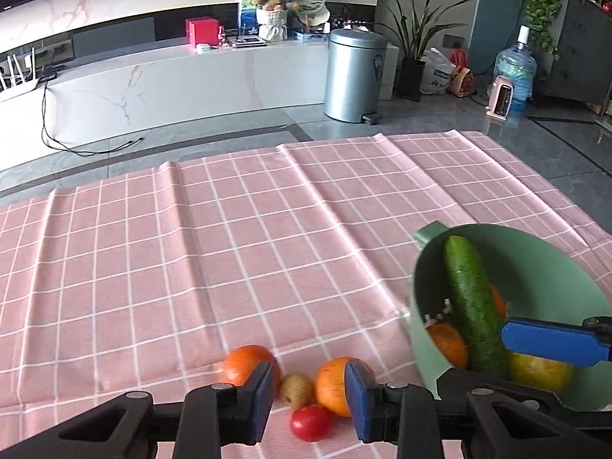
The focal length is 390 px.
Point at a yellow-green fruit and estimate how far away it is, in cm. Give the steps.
Location: (297, 388)
Endpoints: (297, 373), (297, 408)
Size in pixels = 408 - 373 = 35 px
True size ≈ 2.5 cm
Depth = focal length · true size / size in pixels = 390 · 2.5 / 35 = 27.9 cm
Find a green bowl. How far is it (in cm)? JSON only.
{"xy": [543, 285], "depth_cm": 32.9}
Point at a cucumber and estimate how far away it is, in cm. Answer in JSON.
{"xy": [470, 297], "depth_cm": 28.8}
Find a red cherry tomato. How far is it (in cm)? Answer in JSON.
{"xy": [311, 421], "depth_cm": 25.3}
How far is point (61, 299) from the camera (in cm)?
33.4
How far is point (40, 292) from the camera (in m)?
0.34
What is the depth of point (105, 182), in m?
0.48
